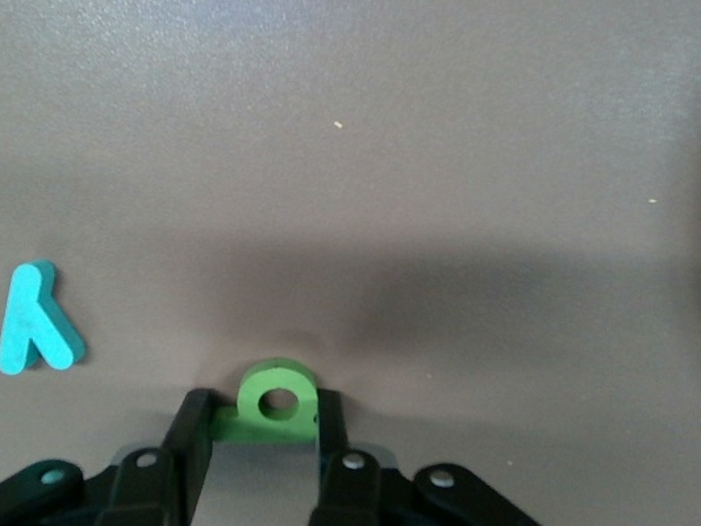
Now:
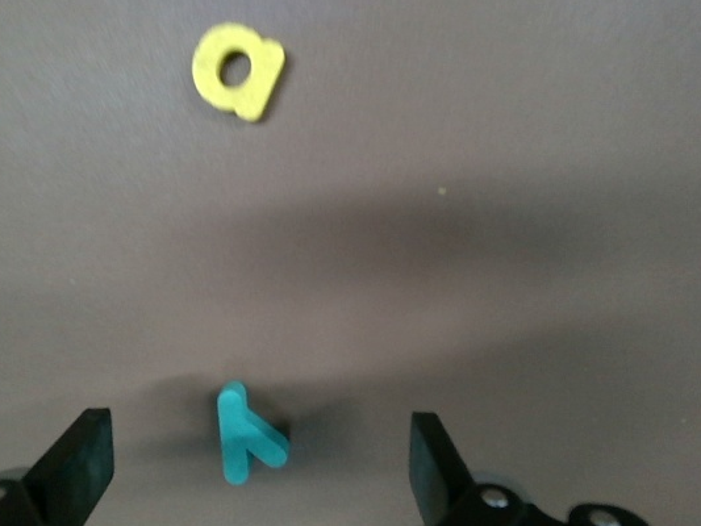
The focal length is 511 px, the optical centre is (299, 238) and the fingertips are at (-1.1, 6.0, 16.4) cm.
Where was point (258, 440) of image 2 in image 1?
[45, 331]
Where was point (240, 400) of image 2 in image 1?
[40, 281]
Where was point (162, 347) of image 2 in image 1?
out of view
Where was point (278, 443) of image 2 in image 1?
[66, 341]
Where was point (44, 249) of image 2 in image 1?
out of view
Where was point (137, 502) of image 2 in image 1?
out of view
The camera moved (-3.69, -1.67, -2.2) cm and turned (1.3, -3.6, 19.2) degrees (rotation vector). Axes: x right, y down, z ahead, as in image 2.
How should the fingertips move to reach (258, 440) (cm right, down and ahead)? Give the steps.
In image 1: (45, 331)
Lens distortion: small
Corrected for the turn = (45, 331) rotated by (-1.3, 3.6, -19.2) degrees = (127, 412)
Disparity in x = 127 - 258 = -131 px
Pixels from centre = 127 - 299 = -172 px
Depth = (focal length · move right - pixels from centre · move ahead) / disparity = (511 · (-3.69) - (-172) · (-2.2)) / (-131) = (-1885.59 - 378.4) / (-131) = -2263.99 / (-131) = 17.3 cm
Right of the camera = (x - centre x) · depth / focal length = (258 - 299) · 17.3 / 511 = -1.4 cm
Down from the camera = (y - centre y) · depth / focal length = (440 - 238) · 17.3 / 511 = 6.8 cm
From the fingertips = (right, down, depth) - fingertips = (-1.4, 6.8, 17.3) - (-1.1, 6.0, 16.4) = (-0.3, 0.8, 0.9) cm
Between the fingers? maybe
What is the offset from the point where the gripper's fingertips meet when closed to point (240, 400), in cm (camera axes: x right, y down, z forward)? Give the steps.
In image 1: (40, 281)
Lens distortion: small
Corrected for the turn = (40, 281) rotated by (-1.3, 3.6, -19.2) degrees = (107, 367)
Disparity in x = 107 - 240 = -133 px
Pixels from centre = 107 - 299 = -192 px
Depth = (focal length · move right - pixels from centre · move ahead) / disparity = (511 · (-3.69) - (-192) · (-2.2)) / (-133) = (-1885.59 - 422.4) / (-133) = -2307.99 / (-133) = 17.4 cm
Right of the camera = (x - centre x) · depth / focal length = (240 - 299) · 17.4 / 511 = -2.0 cm
Down from the camera = (y - centre y) · depth / focal length = (400 - 238) · 17.4 / 511 = 5.5 cm
From the fingertips = (right, down, depth) - fingertips = (-2.0, 5.5, 17.4) - (-1.1, 6.0, 16.4) = (-0.9, -0.5, 1.0) cm
Between the fingers? maybe
